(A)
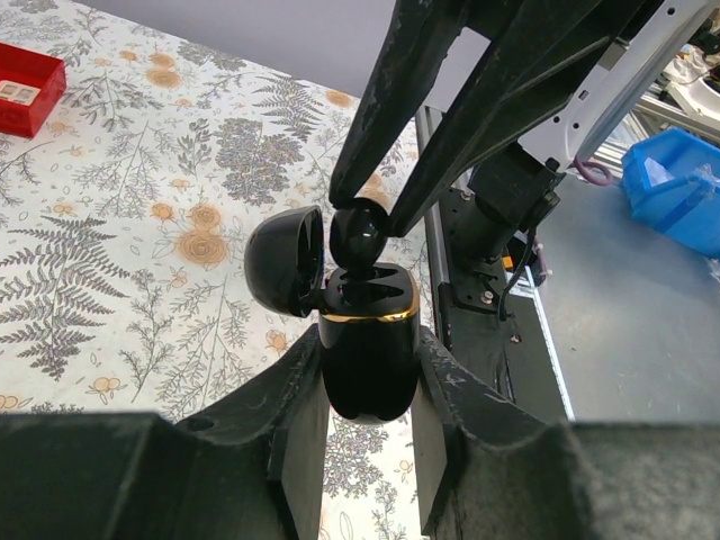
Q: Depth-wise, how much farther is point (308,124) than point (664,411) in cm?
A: approximately 13.6 cm
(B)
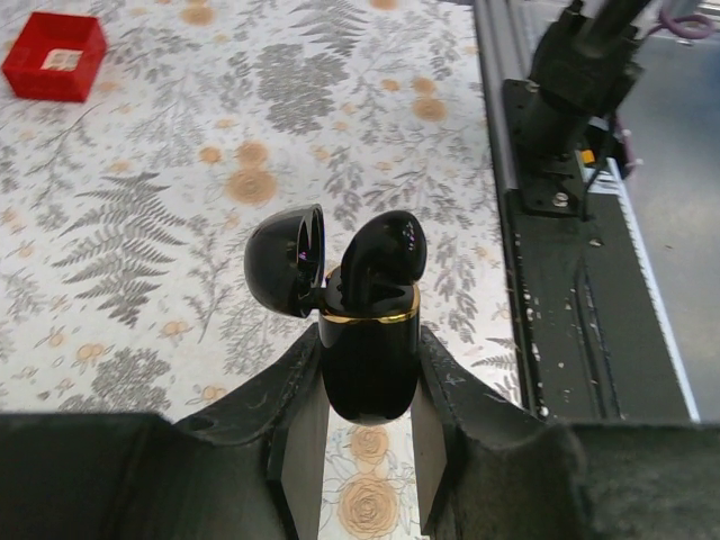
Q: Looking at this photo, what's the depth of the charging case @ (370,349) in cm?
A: approximately 10.0 cm
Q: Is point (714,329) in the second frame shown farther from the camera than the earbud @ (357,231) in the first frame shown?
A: yes
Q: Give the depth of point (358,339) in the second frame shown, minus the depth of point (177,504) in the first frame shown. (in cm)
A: 5.4 cm
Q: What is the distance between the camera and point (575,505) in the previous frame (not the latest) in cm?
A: approximately 3.3 cm
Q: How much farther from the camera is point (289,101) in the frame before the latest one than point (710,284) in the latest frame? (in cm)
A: 22.8 cm
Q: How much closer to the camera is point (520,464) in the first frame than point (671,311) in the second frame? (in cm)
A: 37.6 cm
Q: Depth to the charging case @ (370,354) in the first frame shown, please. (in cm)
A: approximately 9.9 cm
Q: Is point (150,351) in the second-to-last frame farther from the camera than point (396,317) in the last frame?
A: yes
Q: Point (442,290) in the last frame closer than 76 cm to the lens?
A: yes
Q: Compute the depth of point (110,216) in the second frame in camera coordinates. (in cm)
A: approximately 42.0 cm
